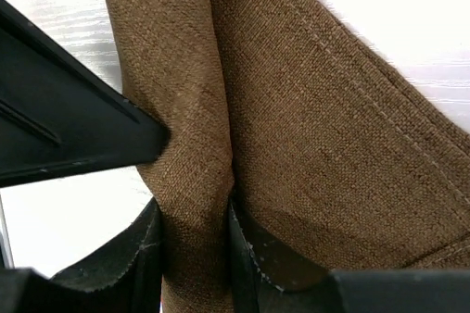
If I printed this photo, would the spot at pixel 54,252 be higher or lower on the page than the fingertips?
In the photo, the spot at pixel 54,252 appears lower than the fingertips.
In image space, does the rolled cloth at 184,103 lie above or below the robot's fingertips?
The rolled cloth at 184,103 appears above the robot's fingertips in the image.
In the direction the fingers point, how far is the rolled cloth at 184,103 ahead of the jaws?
The rolled cloth at 184,103: 0.7 cm.
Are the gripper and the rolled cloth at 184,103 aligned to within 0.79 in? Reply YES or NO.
NO
